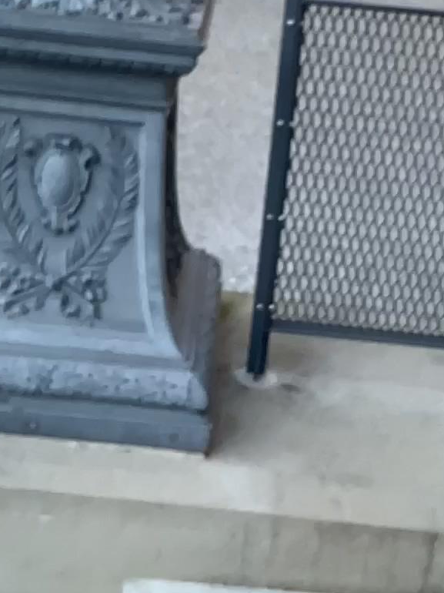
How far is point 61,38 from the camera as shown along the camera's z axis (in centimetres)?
206

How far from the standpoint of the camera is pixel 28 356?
7.36ft

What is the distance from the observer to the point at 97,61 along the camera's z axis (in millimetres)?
2080

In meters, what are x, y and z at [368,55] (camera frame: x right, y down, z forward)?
(0.27, -0.44, 2.25)

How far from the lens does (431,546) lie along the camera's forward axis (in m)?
2.20

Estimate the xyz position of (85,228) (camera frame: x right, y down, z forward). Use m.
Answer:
(-0.24, -0.12, 2.22)

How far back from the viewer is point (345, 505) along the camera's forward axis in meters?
2.21

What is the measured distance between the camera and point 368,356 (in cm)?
263

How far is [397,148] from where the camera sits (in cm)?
233

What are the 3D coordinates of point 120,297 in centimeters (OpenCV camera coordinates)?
(-19, 0, 227)

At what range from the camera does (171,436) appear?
7.50 feet

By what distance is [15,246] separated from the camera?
7.37ft
